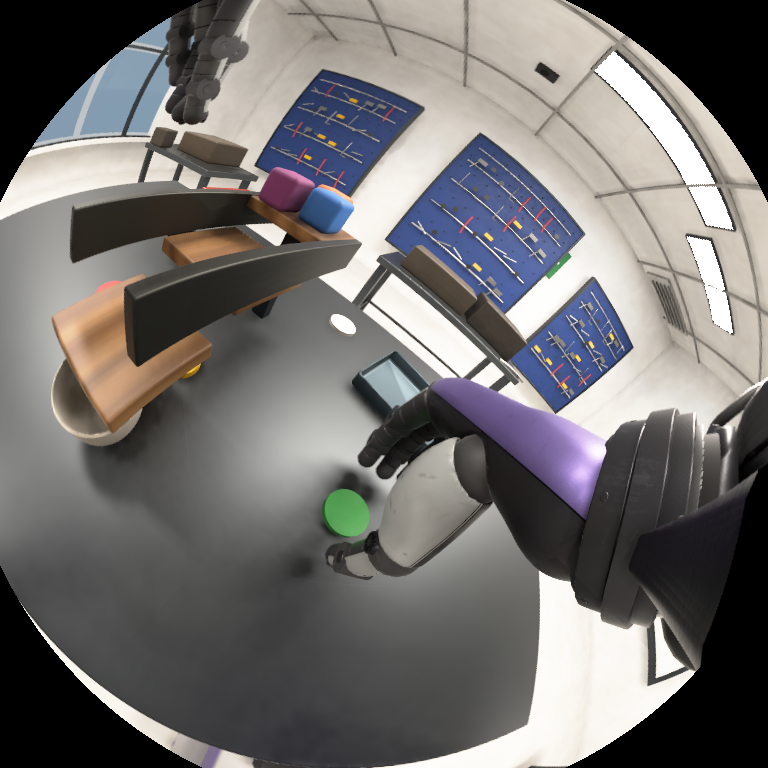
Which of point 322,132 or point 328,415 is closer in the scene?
point 328,415

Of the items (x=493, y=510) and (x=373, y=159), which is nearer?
(x=493, y=510)

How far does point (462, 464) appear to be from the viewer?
0.387 feet

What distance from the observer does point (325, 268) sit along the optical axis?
0.973ft

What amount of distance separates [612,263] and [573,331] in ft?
4.295

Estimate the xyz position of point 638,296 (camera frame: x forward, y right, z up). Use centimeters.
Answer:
(245.7, 406.2, 139.7)

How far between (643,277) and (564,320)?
1.803m

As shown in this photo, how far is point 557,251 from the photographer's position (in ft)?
8.355

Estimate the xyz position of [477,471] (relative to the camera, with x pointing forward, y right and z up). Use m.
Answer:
(0.112, 0.045, -0.042)

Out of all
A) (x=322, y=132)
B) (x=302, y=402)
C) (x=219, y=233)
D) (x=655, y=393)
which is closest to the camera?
(x=219, y=233)

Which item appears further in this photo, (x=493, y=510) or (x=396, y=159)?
(x=396, y=159)

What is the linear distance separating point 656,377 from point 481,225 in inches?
156.58

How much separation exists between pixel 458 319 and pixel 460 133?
3006 millimetres

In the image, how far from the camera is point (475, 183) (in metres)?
2.398

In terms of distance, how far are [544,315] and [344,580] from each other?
402.3 cm

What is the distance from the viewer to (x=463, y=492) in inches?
4.45

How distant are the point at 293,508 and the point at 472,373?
2251 mm

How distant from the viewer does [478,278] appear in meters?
3.049

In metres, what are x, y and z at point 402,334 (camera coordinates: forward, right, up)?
(2.664, 0.195, 0.523)

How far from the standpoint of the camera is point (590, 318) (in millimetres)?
2743

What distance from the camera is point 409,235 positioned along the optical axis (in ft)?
9.826

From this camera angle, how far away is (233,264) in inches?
5.19

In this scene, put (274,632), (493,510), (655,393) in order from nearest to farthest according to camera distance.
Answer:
(274,632) < (493,510) < (655,393)
